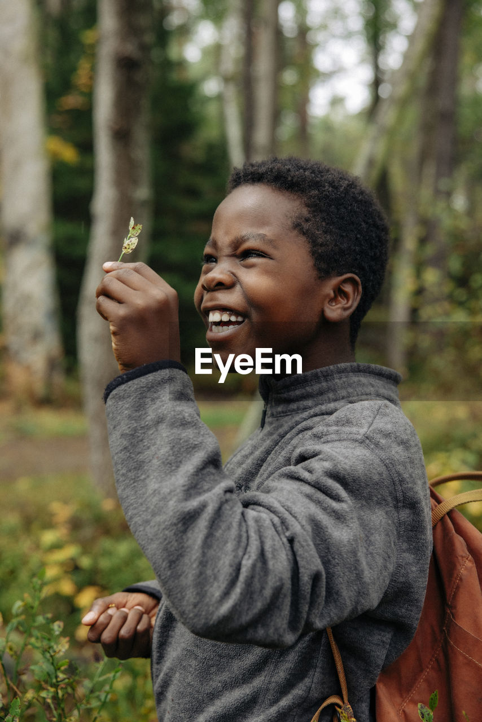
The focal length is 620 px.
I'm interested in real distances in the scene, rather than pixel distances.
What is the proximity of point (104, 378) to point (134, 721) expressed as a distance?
2.72 meters

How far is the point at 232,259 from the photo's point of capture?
4.55 feet

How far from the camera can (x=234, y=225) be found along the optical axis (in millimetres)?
1398

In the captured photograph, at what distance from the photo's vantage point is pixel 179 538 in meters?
1.00

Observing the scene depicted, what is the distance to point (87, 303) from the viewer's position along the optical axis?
16.0 feet

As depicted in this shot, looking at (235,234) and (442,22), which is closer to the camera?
(235,234)

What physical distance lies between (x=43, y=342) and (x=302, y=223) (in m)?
9.40

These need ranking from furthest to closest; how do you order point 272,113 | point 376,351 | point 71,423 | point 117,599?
1. point 376,351
2. point 71,423
3. point 272,113
4. point 117,599

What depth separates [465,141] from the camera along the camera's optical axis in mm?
21062

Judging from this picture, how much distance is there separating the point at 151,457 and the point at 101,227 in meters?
3.93

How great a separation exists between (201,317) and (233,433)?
8038 millimetres

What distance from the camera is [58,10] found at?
15539mm

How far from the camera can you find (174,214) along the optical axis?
12.8 m

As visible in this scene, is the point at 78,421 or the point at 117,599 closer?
the point at 117,599

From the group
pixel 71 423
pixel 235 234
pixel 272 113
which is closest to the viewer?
pixel 235 234

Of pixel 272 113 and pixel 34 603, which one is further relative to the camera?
pixel 272 113

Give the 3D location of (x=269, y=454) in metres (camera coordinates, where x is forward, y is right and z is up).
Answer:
(1.48, 0.07, -0.22)

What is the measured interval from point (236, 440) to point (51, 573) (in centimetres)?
279

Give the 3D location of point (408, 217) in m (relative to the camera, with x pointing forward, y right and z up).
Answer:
(11.01, 2.97, 2.55)

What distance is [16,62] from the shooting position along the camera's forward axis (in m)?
9.04

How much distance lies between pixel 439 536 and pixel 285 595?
534 millimetres

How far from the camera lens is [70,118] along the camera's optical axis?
12.3m

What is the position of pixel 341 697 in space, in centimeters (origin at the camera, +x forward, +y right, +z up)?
(125, 20, -68)
